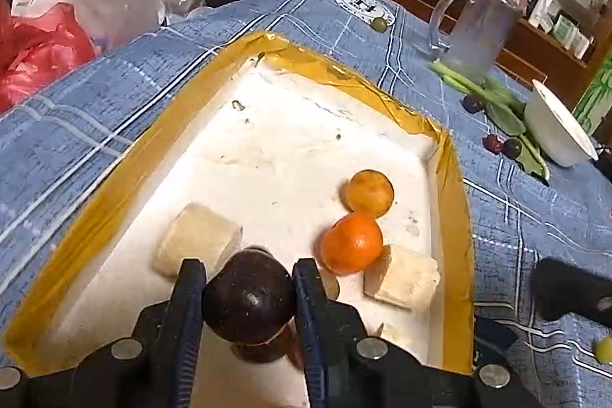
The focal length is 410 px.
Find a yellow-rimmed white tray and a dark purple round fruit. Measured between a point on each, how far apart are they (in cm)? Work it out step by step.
Yellow-rimmed white tray: pixel (305, 129), depth ≈ 31.5 cm
Dark purple round fruit: pixel (248, 303), depth ≈ 10.6 cm
Gap across the image ≈ 7.8 cm
Depth gap = 31.5 − 10.6 = 20.9 cm
Distance = √(gap across the image² + depth gap²) = √(7.8² + 20.9²) = 22.3 cm
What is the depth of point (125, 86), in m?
0.28
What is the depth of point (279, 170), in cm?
27.2
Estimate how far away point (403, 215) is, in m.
0.28
